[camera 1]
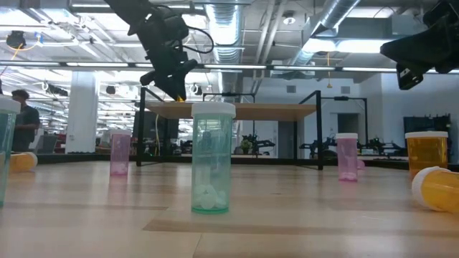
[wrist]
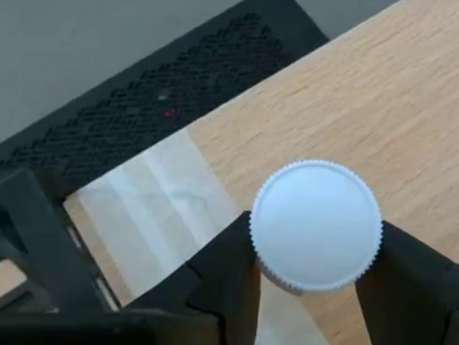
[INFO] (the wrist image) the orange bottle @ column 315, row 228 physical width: 2.6 cm
